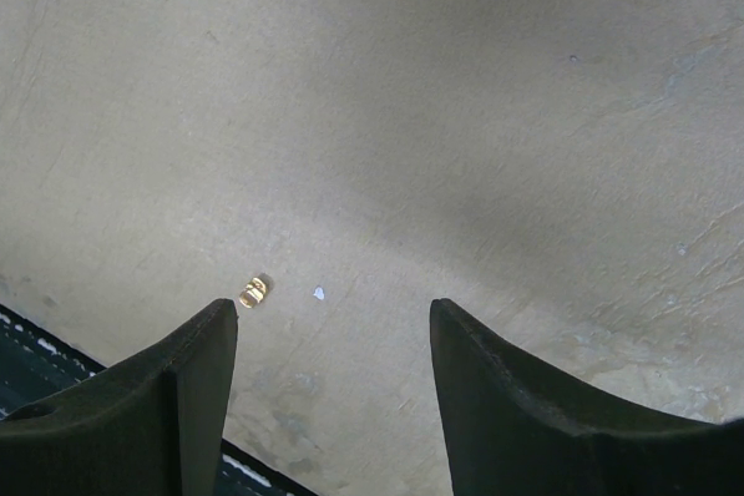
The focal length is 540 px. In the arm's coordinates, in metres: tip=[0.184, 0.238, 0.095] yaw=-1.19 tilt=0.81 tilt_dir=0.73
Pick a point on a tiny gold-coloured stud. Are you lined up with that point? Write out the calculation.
Tiny gold-coloured stud: at (256, 289)
Where the gripper would land, going straight down: (403, 261)
Offset right in the image ≈ -0.068 m
Offset up in the image ≈ -0.016 m
Image right, in the arm's axes = (cos(yaw), sin(yaw)) = (cos(-1.19), sin(-1.19)) = (0.372, -0.928)
Image up, in the arm's axes = (-sin(yaw), cos(yaw)) = (0.928, 0.372)
Move = offset right · image right + offset up · image up = -0.068 · (0.372, -0.928) + (-0.016) · (0.928, 0.372) = (-0.040, 0.057) m
Target = tip + move = (0.184, 0.238) + (-0.040, 0.057) = (0.144, 0.295) m
Length of the move = √((-0.040)² + 0.057²) = 0.070 m
Lined up (within 0.02 m)? 0.070 ≥ 0.02, so no
